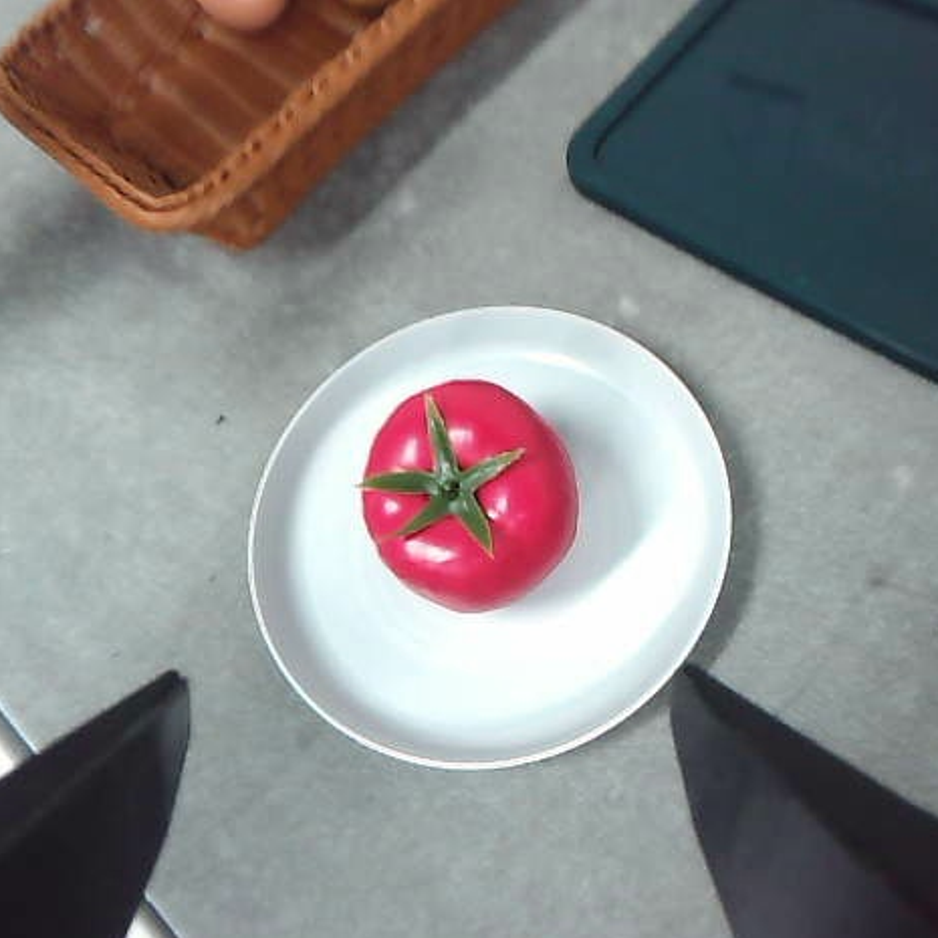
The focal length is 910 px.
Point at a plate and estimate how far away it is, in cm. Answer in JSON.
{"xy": [616, 626], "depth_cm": 32.6}
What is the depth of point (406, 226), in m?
0.431
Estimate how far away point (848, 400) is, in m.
0.339
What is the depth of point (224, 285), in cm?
44.8
